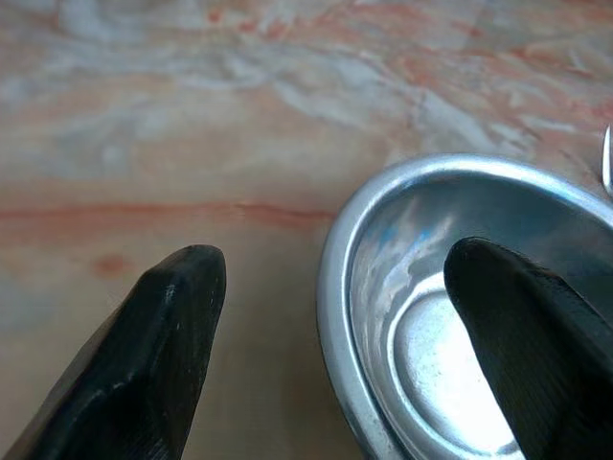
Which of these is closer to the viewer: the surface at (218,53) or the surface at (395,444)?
The surface at (395,444).
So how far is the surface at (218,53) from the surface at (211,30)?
About 25 mm.
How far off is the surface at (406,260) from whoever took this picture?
About 137 mm.
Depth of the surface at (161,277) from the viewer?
About 73 mm.
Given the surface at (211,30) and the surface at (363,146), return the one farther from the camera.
The surface at (211,30).
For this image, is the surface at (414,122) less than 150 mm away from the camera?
No.
